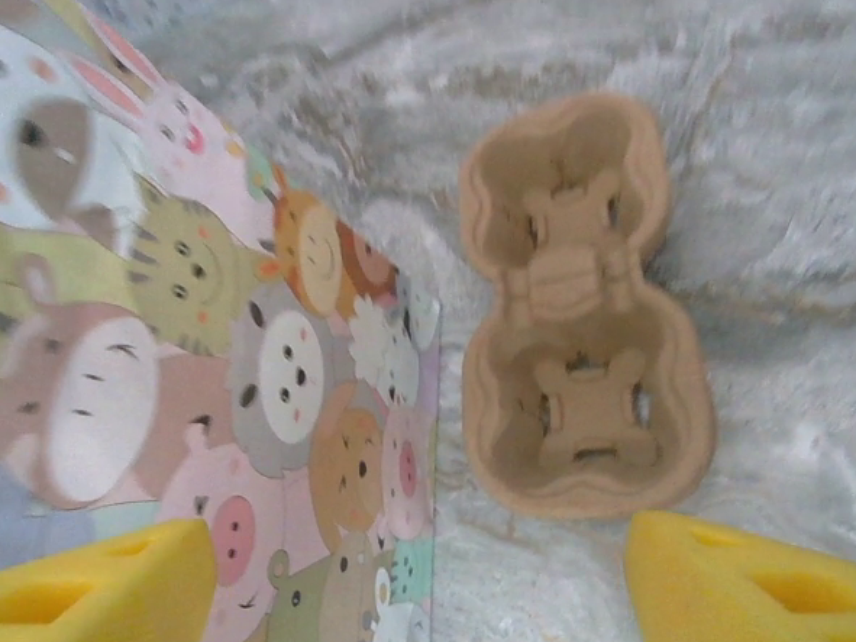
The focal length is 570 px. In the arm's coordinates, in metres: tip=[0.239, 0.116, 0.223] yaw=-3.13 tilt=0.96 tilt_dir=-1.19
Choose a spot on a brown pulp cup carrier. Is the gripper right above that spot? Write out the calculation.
Brown pulp cup carrier: at (585, 306)
Going straight down, the gripper lands at: (629, 564)
Gap right in the picture ~ 0.006 m (measured in the arm's xy plane; from this camera angle, the point appears left of the landing spot)
Gap up in the picture ~ 0.111 m
Picture right, in the arm's axes = (cos(yaw), sin(yaw)) = (cos(-3.13), sin(-3.13)) = (-1.000, -0.012)
Picture up, in the arm's axes = (-sin(yaw), cos(yaw)) = (0.012, -1.000)
Move = gap right * picture right + gap up * picture up = 0.006 * (-1.000, -0.012) + 0.111 * (0.012, -1.000) = (-0.005, -0.111) m
Target = tip + move = (0.239, 0.116) + (-0.005, -0.111) = (0.234, 0.005) m
Distance to move = sqrt((-0.005)**2 + (-0.111)**2) = 0.111 m
Lined up (within 0.02 m)? 0.111 >= 0.02, so no
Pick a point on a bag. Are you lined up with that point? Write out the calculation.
Bag: at (165, 358)
Going straight down, the gripper lands at: (629, 564)
Gap right in the picture ~ -0.092 m
Gap up in the picture ~ 0.056 m
Picture right, in the arm's axes = (cos(yaw), sin(yaw)) = (cos(-3.13), sin(-3.13)) = (-1.000, -0.012)
Picture up, in the arm's axes = (-sin(yaw), cos(yaw)) = (0.012, -1.000)
Move = gap right * picture right + gap up * picture up = -0.092 * (-1.000, -0.012) + 0.056 * (0.012, -1.000) = (0.093, -0.055) m
Target = tip + move = (0.239, 0.116) + (0.093, -0.055) = (0.332, 0.061) m
Distance to move = sqrt(0.093**2 + (-0.055)**2) = 0.108 m
Lined up (within 0.02 m)? 0.108 >= 0.02, so no
